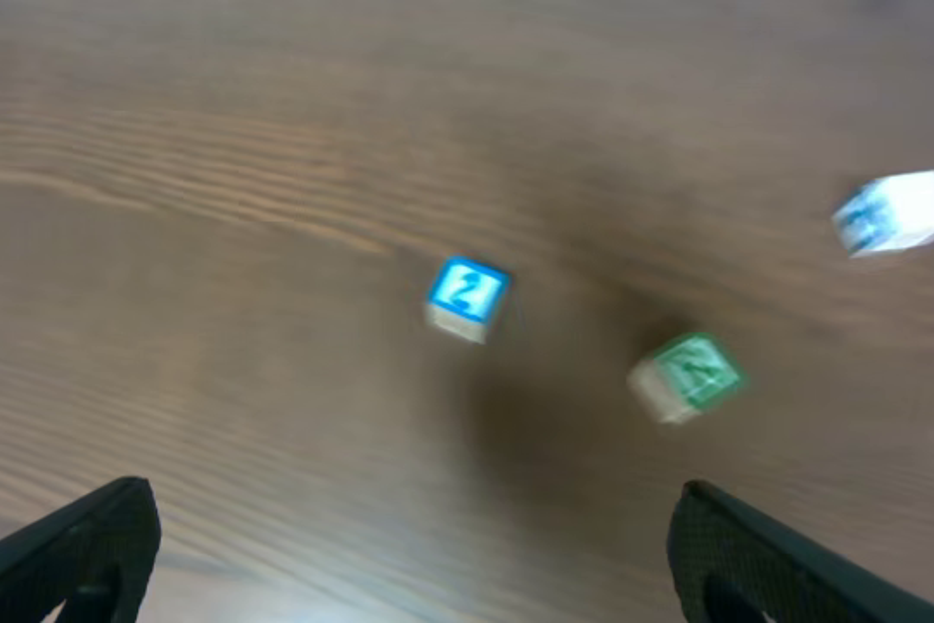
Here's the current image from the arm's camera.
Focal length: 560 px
Query: When the wrist drifts left in the image from above the white block at (x=898, y=211), is it going toward or away from the green block at (x=687, y=376)?
A: toward
B: away from
Result: A: toward
Query: If a printer prints this photo starting from its bottom edge, which of the green block at (x=687, y=376) or the white block at (x=898, y=211) gets printed first?
A: the green block
B: the white block
Result: A: the green block
Query: If image x increased to the left instead, would the x of the white block at (x=898, y=211) minus the x of the green block at (x=687, y=376) be negative or positive?
A: positive
B: negative
Result: B: negative
